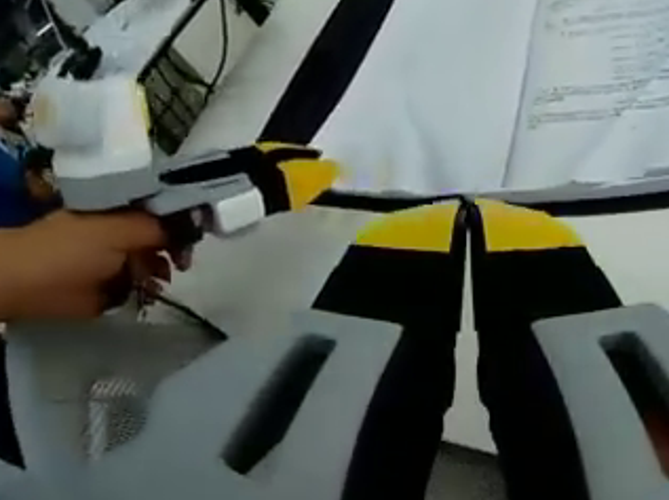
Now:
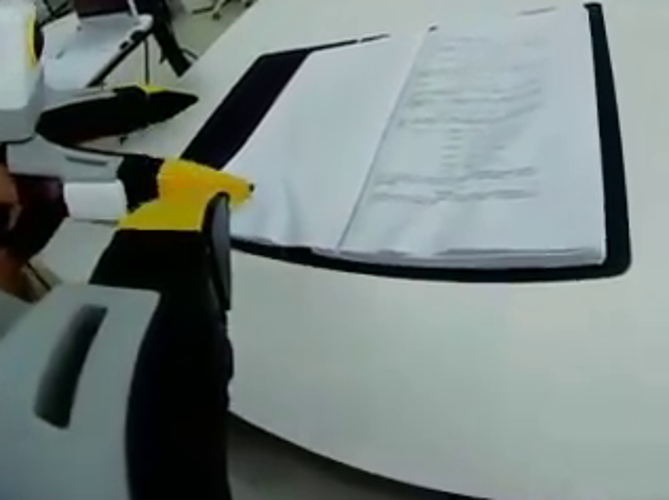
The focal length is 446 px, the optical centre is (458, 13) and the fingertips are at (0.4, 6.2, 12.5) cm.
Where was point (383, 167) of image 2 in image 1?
[539, 83]
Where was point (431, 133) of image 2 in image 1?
[591, 35]
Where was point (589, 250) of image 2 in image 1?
out of view
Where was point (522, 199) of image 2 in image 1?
out of view
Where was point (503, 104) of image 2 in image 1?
out of view
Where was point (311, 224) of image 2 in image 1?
[459, 165]
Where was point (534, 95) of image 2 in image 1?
out of view
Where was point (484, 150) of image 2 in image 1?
[662, 46]
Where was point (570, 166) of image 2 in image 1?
out of view
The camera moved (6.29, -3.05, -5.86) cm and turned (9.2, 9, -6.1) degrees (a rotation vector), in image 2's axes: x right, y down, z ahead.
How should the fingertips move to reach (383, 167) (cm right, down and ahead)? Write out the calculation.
In image 1: (539, 83)
Lens distortion: too large to triangulate
Depth ≈ 34.7 cm
Right of the camera ≈ -6.2 cm
Down from the camera ≈ 12.6 cm
Offset = (right, down, depth) − fingertips = (-6.2, 12.6, 34.7) − (0.4, 6.2, 12.5) = (-6.6, 6.4, 22.2) cm
Would the fingertips close on that exact spot? no
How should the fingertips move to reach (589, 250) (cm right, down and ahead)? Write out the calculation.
In image 1: out of view, so can't triangulate
Depth ≈ 23.0 cm
Right of the camera ≈ 7.8 cm
Down from the camera ≈ 14.0 cm
Offset = (right, down, depth) − fingertips = (7.8, 14.0, 23.0) − (0.4, 6.2, 12.5) = (7.4, 7.8, 10.5) cm
Would the fingertips close on that exact spot? no
